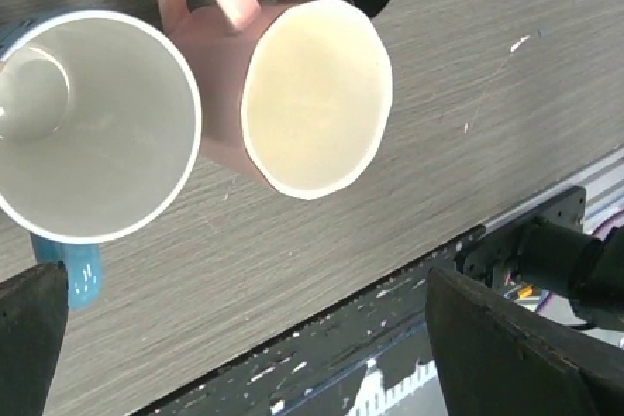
> If the light blue cup at x=78, y=107 and the pink cup at x=286, y=58 traded places, would the light blue cup at x=78, y=107 end up to the left or right of the pink cup at x=286, y=58?
(A) left (B) right
B
> If this image were projected onto a thin translucent screen, which side of the light blue cup at x=78, y=107 would the pink cup at x=286, y=58 seem to be on, left or right, to someone standing behind the screen?
(A) right (B) left
B
